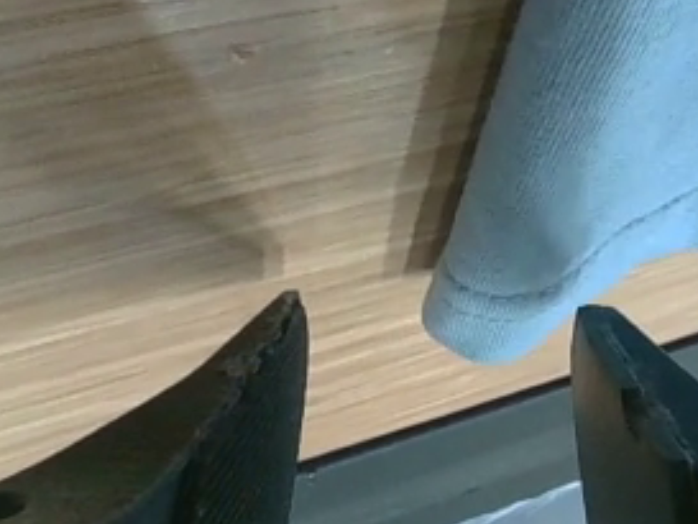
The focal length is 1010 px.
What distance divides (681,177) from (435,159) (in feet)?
0.126

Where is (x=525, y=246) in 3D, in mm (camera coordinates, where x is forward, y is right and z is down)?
(143, 26, -2)

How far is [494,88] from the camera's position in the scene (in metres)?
0.130

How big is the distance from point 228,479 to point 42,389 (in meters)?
0.081

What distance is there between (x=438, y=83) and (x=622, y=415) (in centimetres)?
4.9

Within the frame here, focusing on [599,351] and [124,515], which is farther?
[599,351]

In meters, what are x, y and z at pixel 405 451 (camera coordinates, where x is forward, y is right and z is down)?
(0.265, 0.015, 0.049)

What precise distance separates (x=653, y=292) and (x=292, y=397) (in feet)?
0.405

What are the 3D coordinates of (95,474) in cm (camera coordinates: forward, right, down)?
(8.6, -2.0, 1.7)

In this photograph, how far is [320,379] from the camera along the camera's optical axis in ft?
0.667

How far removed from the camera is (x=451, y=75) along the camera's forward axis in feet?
0.408

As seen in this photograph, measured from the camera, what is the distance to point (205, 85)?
111 mm

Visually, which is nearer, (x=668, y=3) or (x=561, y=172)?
(x=668, y=3)

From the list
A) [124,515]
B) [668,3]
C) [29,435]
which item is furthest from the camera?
[29,435]

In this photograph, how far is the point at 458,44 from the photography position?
11.9 cm

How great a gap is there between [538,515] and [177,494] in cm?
33.8

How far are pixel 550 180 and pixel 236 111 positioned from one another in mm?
42

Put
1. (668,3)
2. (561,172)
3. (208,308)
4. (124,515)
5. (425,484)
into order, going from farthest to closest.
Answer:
(425,484) > (208,308) > (561,172) > (668,3) > (124,515)

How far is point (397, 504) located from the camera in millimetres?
305

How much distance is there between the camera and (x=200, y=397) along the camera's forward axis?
0.105m

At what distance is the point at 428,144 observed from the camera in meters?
0.137

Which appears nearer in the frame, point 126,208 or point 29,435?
point 126,208

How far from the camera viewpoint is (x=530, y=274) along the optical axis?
0.490ft
